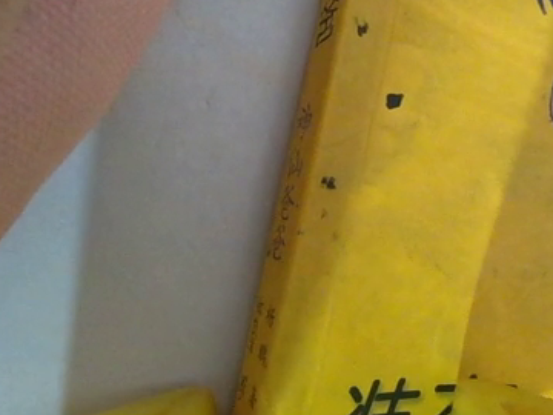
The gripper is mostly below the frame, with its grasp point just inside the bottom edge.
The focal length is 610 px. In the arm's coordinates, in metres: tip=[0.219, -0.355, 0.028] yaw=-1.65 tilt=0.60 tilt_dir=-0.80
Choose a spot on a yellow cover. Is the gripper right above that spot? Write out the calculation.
Yellow cover: at (475, 128)
Spot straight below the gripper: (333, 410)
Offset right in the image ≈ 0.020 m
Offset up in the image ≈ 0.043 m
Image right, in the arm's axes = (cos(yaw), sin(yaw)) = (cos(-1.65), sin(-1.65)) = (-0.079, -0.997)
Image up, in the arm's axes = (-sin(yaw), cos(yaw)) = (0.997, -0.079)
Move = offset right * image right + offset up * image up = 0.020 * (-0.079, -0.997) + 0.043 * (0.997, -0.079) = (0.041, -0.023) m
Target = tip + move = (0.219, -0.355) + (0.041, -0.023) = (0.260, -0.378) m
Distance to move = sqrt(0.041^2 + (-0.023)^2) = 0.047 m
Lined up (within 0.02 m)? 0.047 >= 0.02, so no
